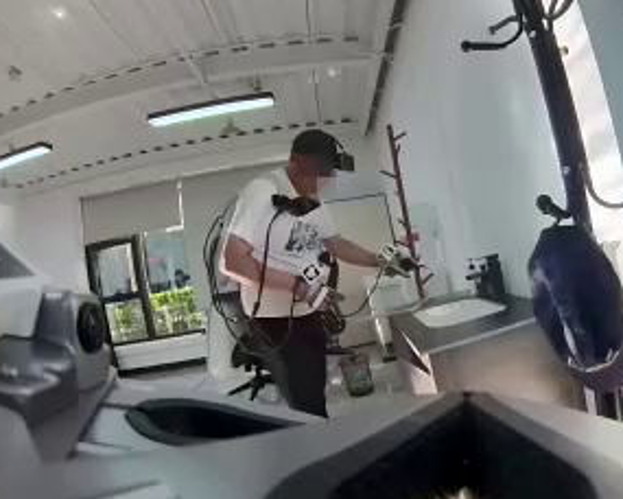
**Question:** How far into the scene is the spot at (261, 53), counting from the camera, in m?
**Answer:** 2.754 m

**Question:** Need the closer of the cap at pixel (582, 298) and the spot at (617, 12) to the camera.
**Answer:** the cap at pixel (582, 298)

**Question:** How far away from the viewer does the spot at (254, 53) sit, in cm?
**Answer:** 276.1 cm

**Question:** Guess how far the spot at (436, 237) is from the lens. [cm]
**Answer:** 197.0 cm

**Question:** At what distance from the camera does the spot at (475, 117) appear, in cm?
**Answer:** 117.8 cm

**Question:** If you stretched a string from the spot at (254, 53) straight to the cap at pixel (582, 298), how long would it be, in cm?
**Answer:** 311.7 cm

